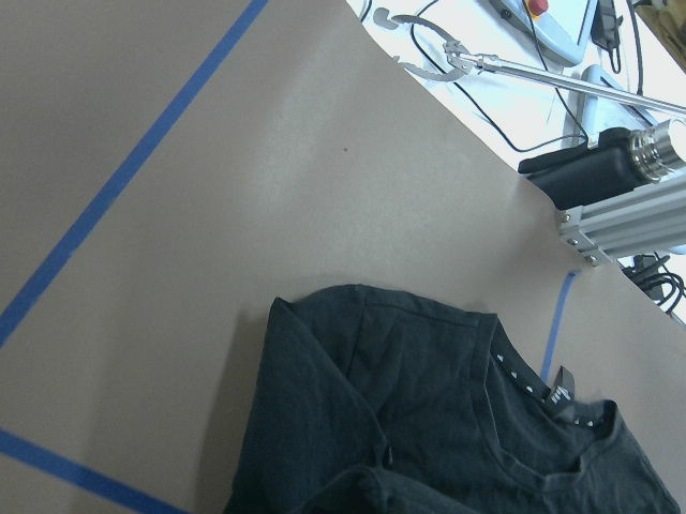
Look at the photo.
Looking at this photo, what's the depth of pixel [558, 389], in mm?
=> 468 mm
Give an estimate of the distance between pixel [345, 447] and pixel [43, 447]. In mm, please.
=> 186 mm
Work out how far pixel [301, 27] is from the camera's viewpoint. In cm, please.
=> 41.1 cm
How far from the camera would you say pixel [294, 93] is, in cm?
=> 39.4 cm
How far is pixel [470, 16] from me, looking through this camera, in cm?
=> 69.7 cm
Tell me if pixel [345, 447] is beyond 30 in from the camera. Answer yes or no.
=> No
